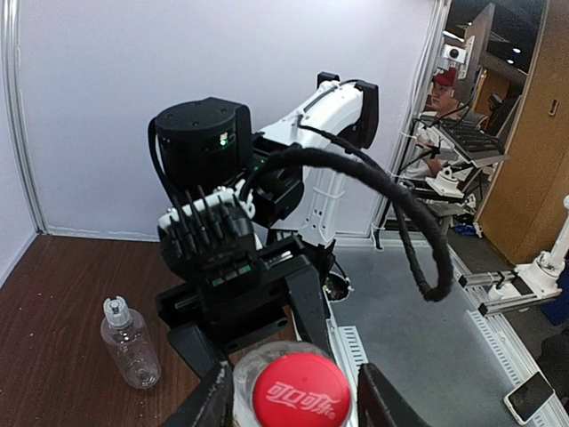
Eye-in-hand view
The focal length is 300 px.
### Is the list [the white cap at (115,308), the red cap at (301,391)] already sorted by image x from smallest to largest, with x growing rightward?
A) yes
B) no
A)

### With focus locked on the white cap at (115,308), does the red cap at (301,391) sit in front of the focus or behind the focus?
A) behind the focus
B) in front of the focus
B)

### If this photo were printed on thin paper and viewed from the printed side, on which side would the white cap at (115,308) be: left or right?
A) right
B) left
B)

